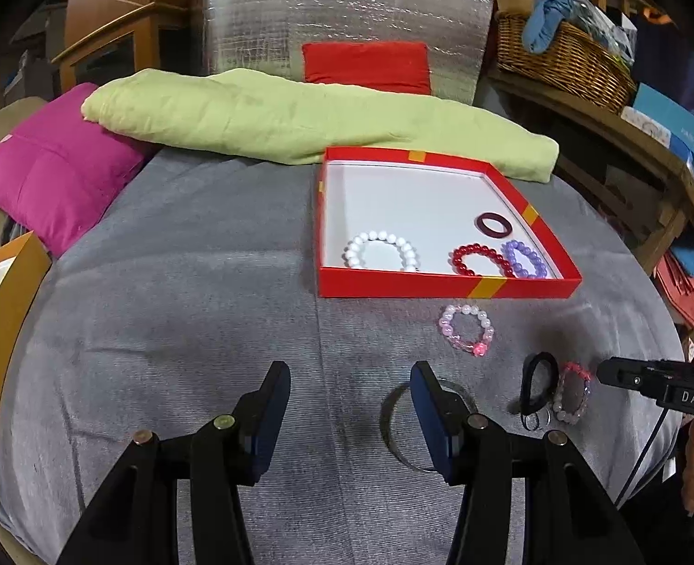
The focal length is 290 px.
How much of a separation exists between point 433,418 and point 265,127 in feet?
1.30

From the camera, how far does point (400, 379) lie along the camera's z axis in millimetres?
173

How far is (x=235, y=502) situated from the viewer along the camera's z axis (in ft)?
0.15

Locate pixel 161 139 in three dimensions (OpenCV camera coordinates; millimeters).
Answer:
(-277, -218, 320)

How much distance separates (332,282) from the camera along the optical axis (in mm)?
205

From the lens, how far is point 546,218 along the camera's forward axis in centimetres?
36.3

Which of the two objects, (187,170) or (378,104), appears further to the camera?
(378,104)

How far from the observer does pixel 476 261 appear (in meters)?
0.25

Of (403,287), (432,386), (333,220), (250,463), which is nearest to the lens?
(250,463)

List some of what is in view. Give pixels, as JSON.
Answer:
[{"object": "silver bangle", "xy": [395, 422]}]

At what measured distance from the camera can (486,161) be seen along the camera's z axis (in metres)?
0.41

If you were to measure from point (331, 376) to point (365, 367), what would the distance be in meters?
0.02

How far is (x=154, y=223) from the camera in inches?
10.87

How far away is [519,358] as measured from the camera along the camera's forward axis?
7.24 inches

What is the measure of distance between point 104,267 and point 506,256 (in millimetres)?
428

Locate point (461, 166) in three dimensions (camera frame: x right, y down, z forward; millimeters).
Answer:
(180, -184, 395)

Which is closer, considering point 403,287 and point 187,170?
point 403,287

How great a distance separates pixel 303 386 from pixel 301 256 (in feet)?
0.41
